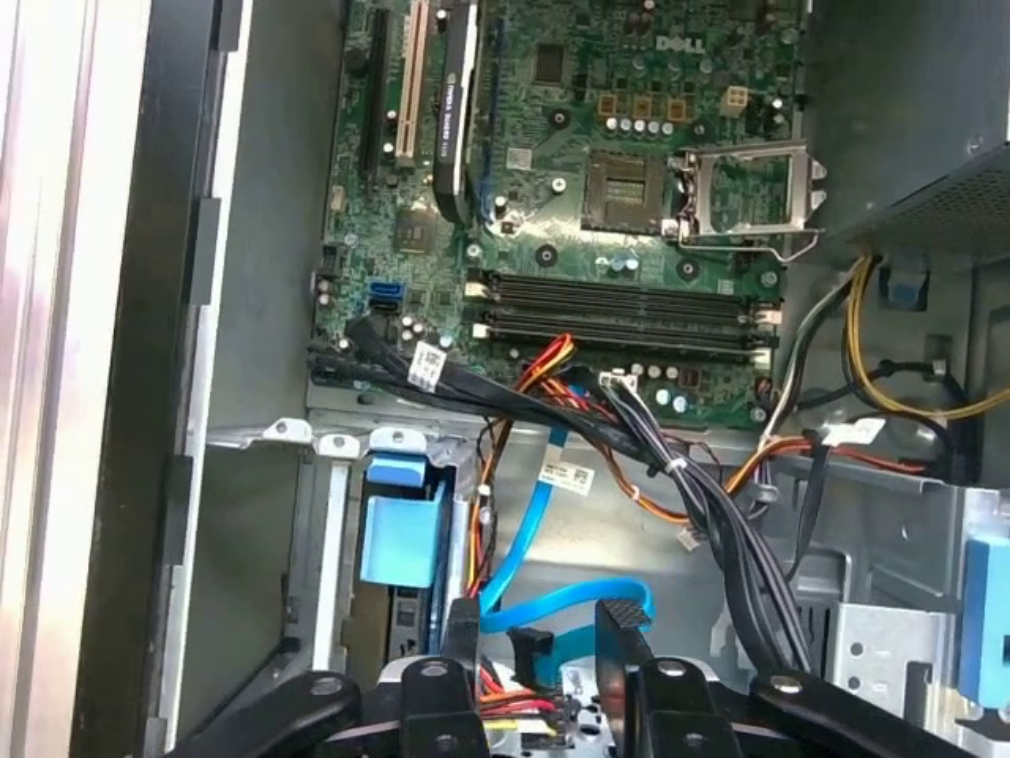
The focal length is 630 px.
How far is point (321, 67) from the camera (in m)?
0.310
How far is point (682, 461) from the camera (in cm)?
26.5
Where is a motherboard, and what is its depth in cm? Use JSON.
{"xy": [556, 166], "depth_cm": 33.4}
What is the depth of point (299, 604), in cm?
34.2
